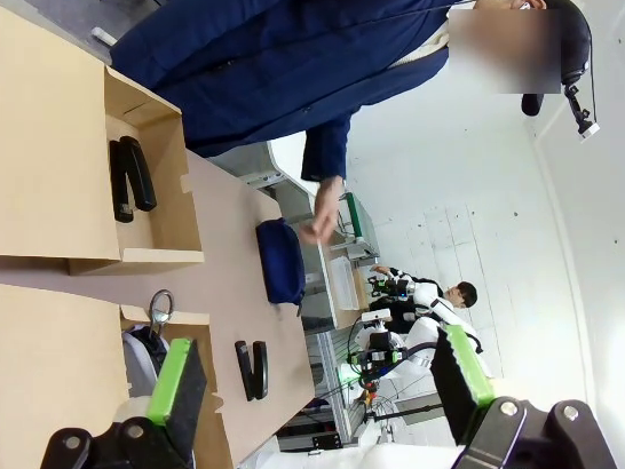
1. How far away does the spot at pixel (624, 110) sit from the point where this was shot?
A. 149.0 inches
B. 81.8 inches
B
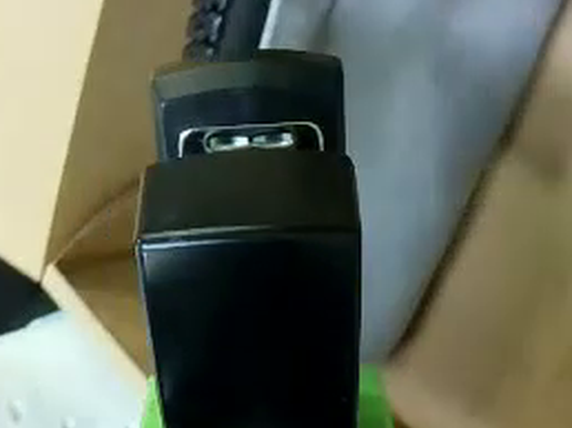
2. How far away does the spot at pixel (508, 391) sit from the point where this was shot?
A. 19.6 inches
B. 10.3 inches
B
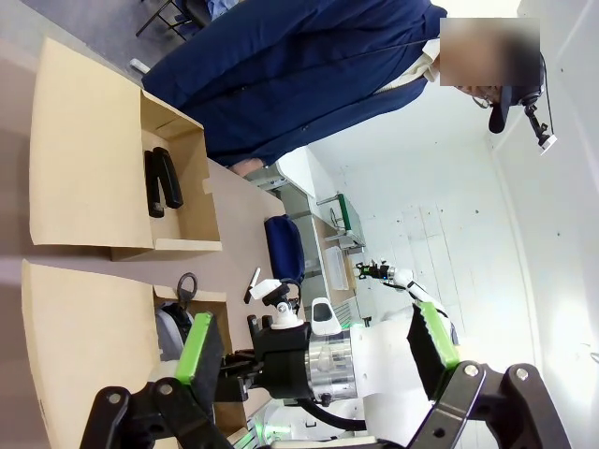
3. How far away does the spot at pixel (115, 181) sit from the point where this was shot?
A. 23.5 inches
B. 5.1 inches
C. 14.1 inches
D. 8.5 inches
C
